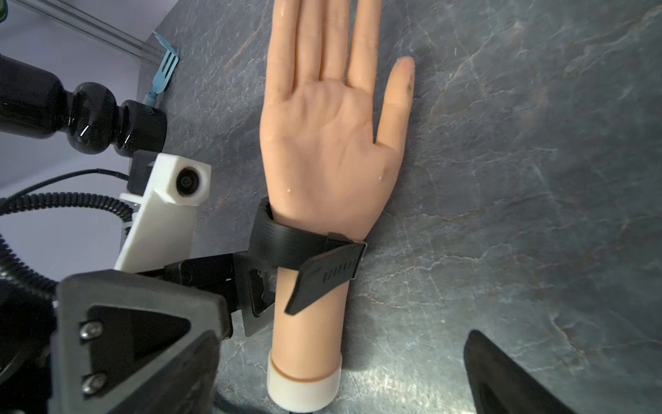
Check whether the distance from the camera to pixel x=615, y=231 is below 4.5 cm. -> nope
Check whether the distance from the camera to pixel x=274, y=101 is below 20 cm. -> yep
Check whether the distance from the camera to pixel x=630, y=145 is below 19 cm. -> yep
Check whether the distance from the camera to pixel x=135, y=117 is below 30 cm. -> nope
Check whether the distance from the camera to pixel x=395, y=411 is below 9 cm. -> nope
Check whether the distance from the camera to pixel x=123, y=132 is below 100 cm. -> yep
